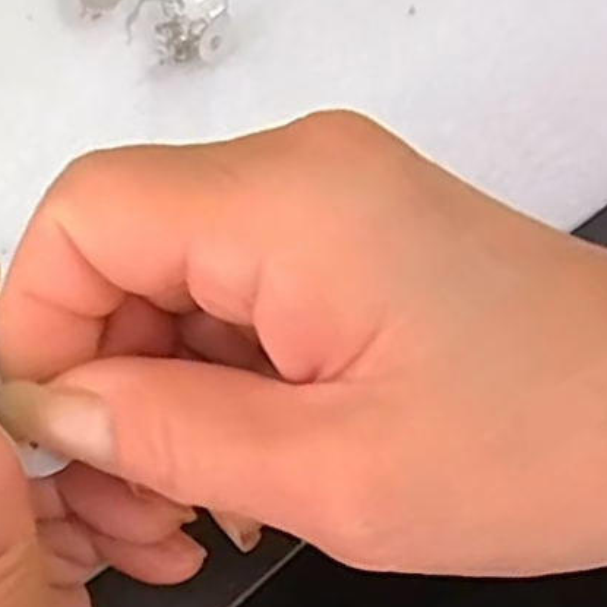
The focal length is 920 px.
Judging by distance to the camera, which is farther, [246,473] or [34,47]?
[34,47]

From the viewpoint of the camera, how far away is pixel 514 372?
0.132 m

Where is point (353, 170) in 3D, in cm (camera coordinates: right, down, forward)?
(0.6, -1.8, 13.0)

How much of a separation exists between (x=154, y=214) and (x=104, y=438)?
4.0 cm

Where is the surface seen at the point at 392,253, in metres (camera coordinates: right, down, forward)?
(0.012, -0.006, 0.129)

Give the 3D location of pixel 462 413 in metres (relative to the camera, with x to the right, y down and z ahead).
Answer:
(0.022, 0.015, 0.131)

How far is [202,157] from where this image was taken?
13.8 centimetres

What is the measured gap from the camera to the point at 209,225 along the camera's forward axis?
0.438 feet

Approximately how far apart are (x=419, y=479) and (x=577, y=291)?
3.5 cm

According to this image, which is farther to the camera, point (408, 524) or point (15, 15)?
point (15, 15)

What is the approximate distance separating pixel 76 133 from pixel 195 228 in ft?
0.388

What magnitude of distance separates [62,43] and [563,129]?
13.2 cm

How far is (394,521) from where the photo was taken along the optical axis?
13.2 cm

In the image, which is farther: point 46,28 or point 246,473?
point 46,28

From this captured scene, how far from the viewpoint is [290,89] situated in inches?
9.80

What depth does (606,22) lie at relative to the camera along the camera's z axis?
26.6 centimetres

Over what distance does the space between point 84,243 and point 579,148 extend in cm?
15.2

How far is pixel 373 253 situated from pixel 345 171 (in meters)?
0.012

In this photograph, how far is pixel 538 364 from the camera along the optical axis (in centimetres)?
13.3

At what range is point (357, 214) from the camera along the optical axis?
0.129 metres

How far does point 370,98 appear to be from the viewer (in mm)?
249
